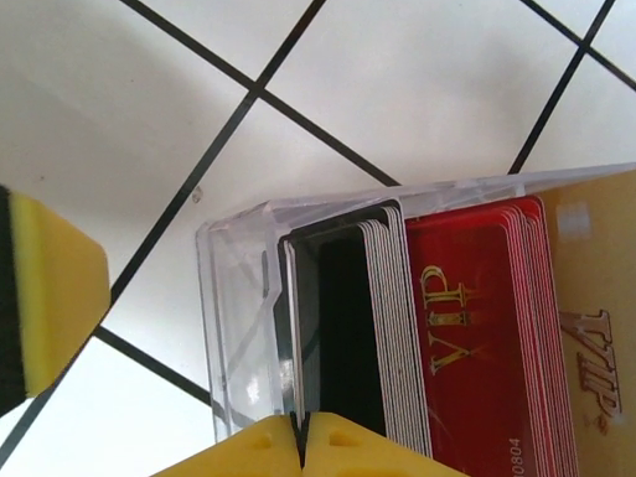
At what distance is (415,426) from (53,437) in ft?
0.378

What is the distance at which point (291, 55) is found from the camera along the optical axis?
18.3 centimetres

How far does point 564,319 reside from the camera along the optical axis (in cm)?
13.7

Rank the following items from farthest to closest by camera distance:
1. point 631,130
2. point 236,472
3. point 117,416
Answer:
point 631,130
point 117,416
point 236,472

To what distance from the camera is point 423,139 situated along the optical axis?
191mm

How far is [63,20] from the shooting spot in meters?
0.165

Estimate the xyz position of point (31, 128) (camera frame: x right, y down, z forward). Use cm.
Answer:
(-9.5, -3.7, 15.8)

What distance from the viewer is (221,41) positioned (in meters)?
0.177

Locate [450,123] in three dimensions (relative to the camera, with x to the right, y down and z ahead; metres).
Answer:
(0.051, -0.044, 0.195)

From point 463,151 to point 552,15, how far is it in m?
0.074

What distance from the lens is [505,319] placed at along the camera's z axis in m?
0.119

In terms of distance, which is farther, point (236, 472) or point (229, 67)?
point (229, 67)

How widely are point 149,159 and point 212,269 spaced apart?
4.3 centimetres

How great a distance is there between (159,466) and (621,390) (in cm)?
13.7

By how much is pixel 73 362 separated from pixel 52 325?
0.079 meters

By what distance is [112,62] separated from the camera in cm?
16.7

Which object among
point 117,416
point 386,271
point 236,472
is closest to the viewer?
point 236,472

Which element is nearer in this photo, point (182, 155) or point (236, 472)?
point (236, 472)

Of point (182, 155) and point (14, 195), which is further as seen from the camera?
point (182, 155)

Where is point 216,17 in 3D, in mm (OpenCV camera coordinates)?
(-37, -79, 178)

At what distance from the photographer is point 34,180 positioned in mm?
156

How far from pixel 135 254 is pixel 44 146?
0.047m

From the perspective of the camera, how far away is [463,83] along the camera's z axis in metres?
0.198
